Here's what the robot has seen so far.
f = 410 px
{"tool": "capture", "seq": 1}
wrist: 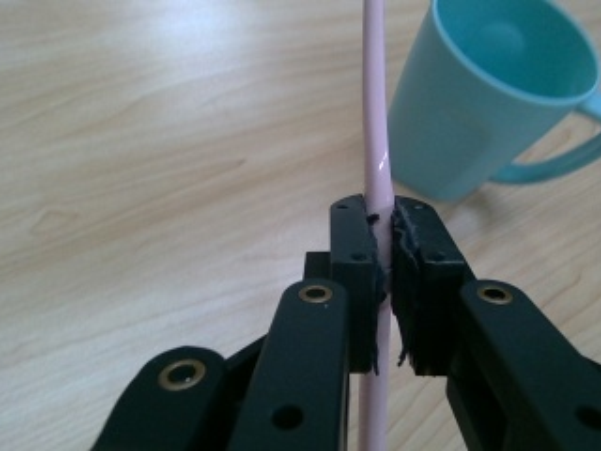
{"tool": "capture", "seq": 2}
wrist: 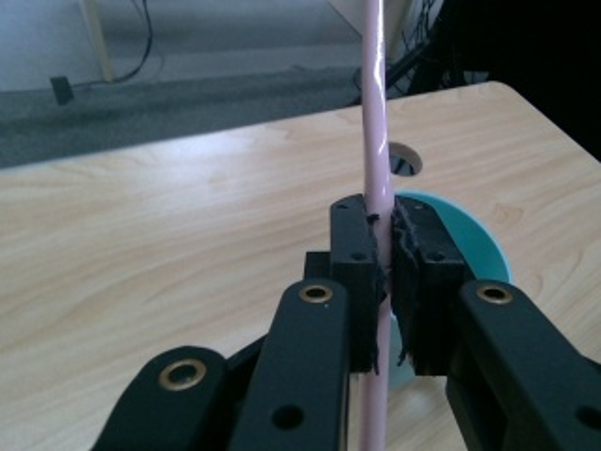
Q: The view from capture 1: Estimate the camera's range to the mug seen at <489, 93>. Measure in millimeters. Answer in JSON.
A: {"result_mm": 174}
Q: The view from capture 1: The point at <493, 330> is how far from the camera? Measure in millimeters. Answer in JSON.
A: {"result_mm": 62}
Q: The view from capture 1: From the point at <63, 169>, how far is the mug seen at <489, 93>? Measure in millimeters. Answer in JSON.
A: {"result_mm": 217}
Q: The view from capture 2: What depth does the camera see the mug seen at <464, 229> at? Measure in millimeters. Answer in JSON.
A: {"result_mm": 230}
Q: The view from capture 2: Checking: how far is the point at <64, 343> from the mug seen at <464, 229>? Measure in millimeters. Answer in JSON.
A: {"result_mm": 242}
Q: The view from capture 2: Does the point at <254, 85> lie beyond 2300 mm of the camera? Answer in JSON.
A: {"result": false}
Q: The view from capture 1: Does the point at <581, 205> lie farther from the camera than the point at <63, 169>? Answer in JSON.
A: {"result": true}
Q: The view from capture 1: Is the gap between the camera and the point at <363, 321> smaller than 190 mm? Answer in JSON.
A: {"result": true}
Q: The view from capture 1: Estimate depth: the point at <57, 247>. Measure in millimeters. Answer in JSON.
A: {"result_mm": 207}
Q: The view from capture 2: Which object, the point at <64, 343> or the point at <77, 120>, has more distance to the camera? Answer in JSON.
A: {"result": "point at <77, 120>"}
